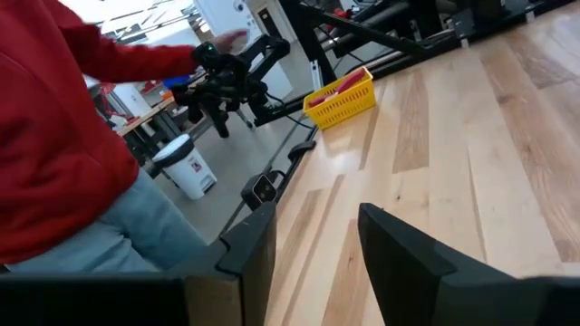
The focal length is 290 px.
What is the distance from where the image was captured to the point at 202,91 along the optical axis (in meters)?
0.748

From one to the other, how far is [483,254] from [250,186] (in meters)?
0.303

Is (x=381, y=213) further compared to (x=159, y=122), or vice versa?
(x=159, y=122)

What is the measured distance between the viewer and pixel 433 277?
0.059 metres

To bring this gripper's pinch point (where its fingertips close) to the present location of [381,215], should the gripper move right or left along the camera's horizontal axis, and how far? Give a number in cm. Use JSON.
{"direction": "right", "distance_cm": 1.8}

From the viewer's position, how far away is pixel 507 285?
1.64 inches

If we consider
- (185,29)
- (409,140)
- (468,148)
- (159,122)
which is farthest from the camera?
(185,29)

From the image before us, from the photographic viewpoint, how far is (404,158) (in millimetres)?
402

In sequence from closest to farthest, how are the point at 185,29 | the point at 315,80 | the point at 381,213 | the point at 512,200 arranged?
the point at 381,213 < the point at 512,200 < the point at 315,80 < the point at 185,29

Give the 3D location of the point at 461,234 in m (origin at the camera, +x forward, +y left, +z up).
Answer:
(0.261, -0.154, -0.062)

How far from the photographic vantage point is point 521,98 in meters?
0.377

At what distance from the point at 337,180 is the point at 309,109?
0.709 feet

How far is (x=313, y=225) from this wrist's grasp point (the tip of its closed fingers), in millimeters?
282

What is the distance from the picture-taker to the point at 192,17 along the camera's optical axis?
442.5 centimetres

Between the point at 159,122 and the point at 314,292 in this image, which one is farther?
the point at 159,122

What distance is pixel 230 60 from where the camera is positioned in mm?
768

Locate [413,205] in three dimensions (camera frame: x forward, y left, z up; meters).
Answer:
(0.320, -0.135, -0.044)

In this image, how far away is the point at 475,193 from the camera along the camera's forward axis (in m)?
0.291

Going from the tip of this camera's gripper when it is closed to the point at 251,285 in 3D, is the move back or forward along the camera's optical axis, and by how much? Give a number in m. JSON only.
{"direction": "back", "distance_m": 0.041}

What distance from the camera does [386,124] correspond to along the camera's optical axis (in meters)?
0.508

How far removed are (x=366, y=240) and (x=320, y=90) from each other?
621mm

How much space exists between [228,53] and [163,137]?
3.034 meters

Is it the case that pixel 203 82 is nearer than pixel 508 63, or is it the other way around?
pixel 508 63

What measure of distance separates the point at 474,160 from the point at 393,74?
427 millimetres

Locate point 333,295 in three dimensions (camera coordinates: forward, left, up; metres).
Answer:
(0.278, -0.042, -0.125)

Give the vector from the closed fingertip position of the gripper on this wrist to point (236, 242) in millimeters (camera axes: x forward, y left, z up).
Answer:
(-37, 24, -1)

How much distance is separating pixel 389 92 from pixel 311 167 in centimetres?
25.1
